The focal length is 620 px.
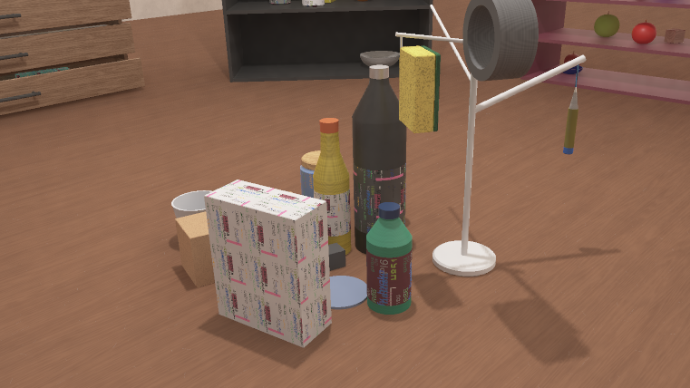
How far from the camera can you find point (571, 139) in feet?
3.17

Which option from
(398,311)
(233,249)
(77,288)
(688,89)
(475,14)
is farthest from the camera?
(688,89)

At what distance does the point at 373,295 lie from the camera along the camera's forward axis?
884 mm

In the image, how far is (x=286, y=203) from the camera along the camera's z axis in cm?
79.0

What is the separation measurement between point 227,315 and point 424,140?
2.876 feet

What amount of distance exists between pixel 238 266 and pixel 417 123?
309 mm

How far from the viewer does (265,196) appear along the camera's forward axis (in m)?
0.81

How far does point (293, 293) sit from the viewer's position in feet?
2.60

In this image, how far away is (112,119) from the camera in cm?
187.4

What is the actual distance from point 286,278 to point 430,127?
0.28 metres

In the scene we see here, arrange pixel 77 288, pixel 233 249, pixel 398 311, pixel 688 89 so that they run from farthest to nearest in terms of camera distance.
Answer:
pixel 688 89, pixel 77 288, pixel 398 311, pixel 233 249

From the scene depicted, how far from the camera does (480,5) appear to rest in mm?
750

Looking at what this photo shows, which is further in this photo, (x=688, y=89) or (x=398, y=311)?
(x=688, y=89)

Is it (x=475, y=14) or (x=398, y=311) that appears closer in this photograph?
(x=475, y=14)

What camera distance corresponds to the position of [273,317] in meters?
0.83

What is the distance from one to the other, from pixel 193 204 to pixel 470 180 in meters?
0.50

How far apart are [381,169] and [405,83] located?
175 mm

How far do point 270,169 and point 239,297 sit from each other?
0.62m

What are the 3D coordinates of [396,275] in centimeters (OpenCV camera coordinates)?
(7.2, 11.3, 86.0)

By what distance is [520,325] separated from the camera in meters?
0.85

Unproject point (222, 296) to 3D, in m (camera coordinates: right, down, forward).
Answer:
(-0.174, 0.146, 0.877)

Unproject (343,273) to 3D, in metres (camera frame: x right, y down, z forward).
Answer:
(-0.003, 0.128, 0.995)
